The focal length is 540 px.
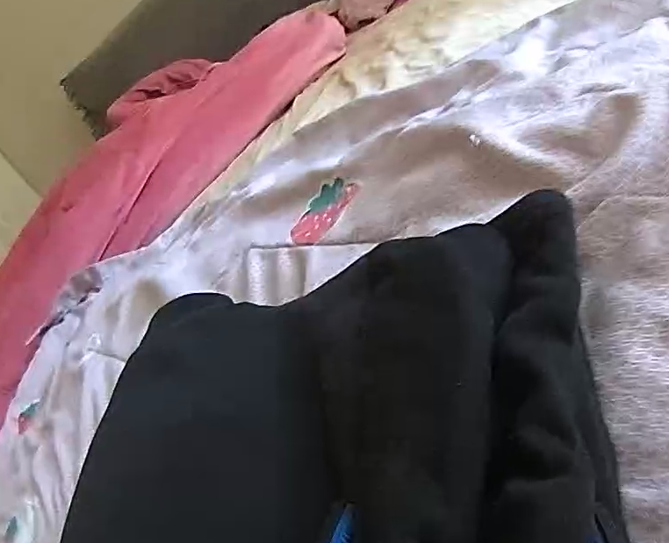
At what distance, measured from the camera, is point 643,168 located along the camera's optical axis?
18.5 cm

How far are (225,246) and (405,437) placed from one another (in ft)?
1.11

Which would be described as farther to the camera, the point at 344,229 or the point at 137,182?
the point at 137,182

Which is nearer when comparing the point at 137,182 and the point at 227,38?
the point at 137,182

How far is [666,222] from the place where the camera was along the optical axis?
0.16 meters

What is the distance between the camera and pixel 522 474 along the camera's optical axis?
0.10 meters

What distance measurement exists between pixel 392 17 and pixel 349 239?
1035 millimetres

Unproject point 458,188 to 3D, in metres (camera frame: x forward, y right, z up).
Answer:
(0.266, 0.061, 0.043)

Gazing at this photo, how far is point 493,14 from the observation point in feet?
2.12

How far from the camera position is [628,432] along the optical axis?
0.399 feet

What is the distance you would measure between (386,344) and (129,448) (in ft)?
0.38

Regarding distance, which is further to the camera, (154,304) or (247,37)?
(247,37)

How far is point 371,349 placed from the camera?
0.14 meters

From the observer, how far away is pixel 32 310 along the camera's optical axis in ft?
2.75

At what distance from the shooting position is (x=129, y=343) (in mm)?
442

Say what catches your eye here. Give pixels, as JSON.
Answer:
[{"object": "black garment", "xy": [335, 367]}]

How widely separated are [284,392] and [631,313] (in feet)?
0.37

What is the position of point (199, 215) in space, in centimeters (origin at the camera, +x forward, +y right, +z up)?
(59.0, -15.1, 6.6)
